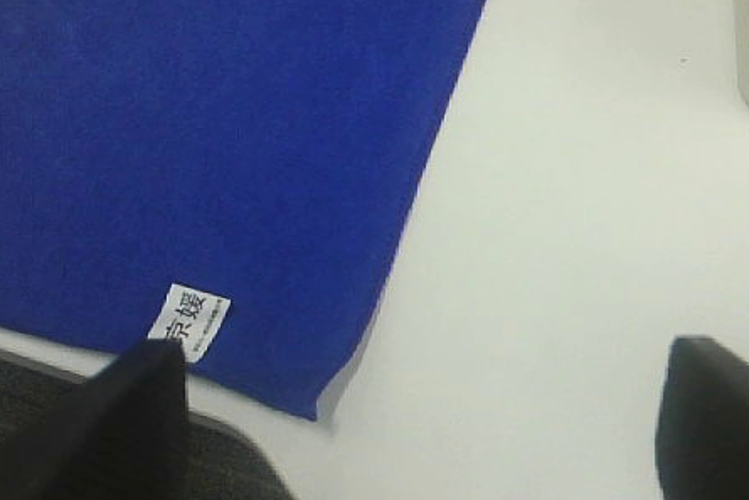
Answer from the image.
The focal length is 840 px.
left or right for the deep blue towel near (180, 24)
Left

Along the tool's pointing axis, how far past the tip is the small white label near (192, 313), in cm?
Roughly 20.8 centimeters

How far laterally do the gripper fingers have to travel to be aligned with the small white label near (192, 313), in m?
Left by 0.091 meters

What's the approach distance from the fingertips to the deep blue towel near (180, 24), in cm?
Roughly 34.0 centimeters

